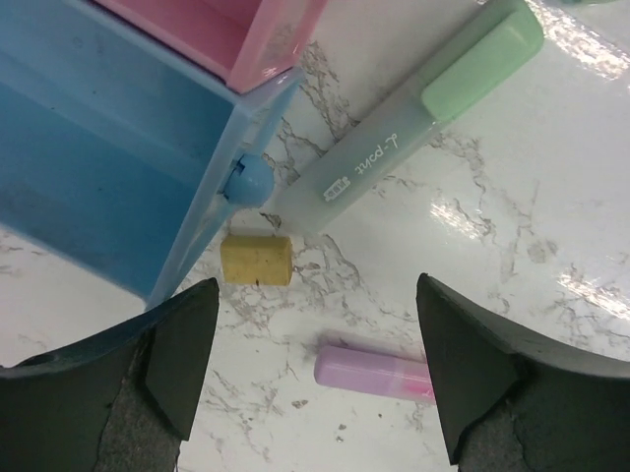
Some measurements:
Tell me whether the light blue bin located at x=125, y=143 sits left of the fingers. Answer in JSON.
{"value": true}

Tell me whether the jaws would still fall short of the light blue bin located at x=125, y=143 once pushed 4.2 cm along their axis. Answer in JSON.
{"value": true}

